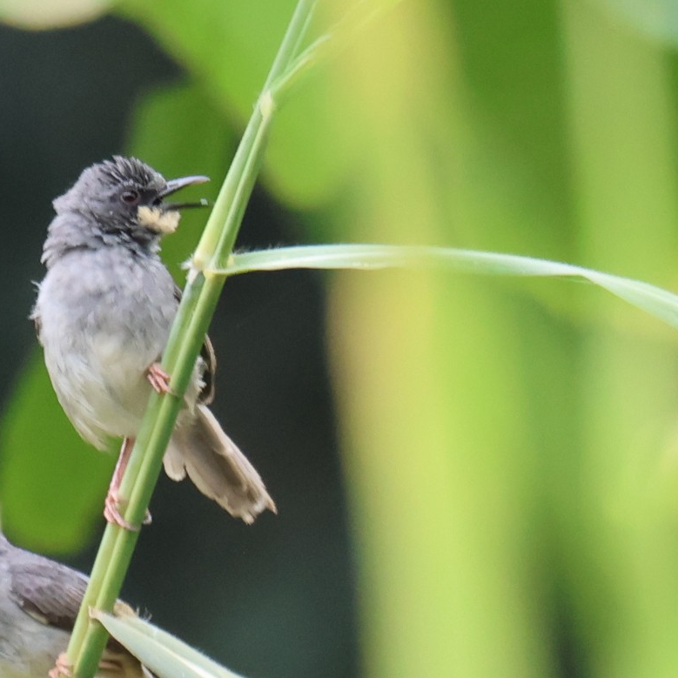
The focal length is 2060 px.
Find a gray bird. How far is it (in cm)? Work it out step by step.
Position in the image: (130, 330)
Opposite edges: (79, 176), (245, 520)
Size in the image = √((245 - 79)² + (520 - 176)²) = 382 px
Physical size ≈ 9.5 cm
Distance from the camera = focal length × physical size / size in the image = 2060 × 9.5 / 382 = 51.2 cm
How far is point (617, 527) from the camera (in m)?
0.24
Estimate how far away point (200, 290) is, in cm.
35.5
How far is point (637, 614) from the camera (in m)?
0.24
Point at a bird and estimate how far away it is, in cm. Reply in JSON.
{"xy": [36, 625], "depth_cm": 51.2}
